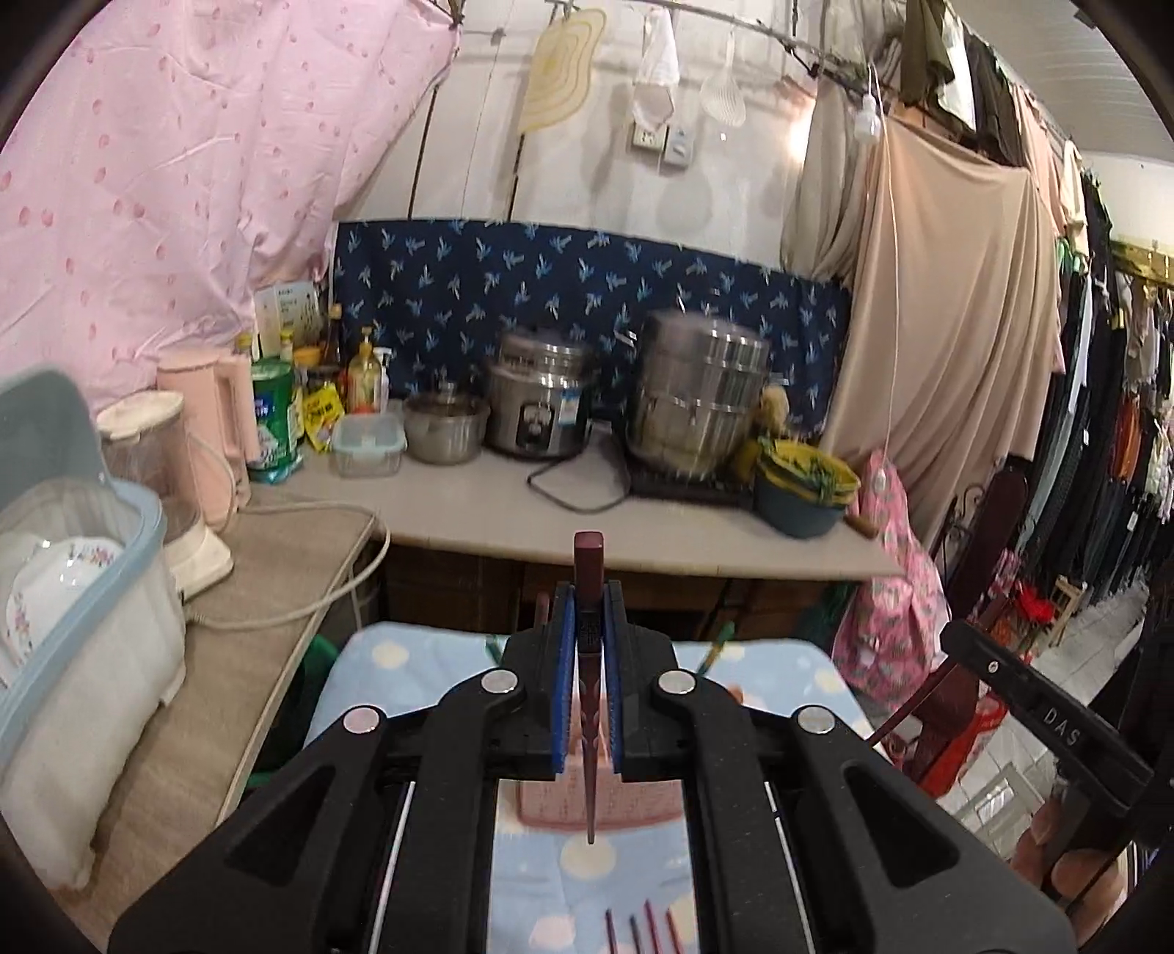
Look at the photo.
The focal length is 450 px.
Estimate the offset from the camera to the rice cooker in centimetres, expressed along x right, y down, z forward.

(-10.0, -14.9, 91.2)

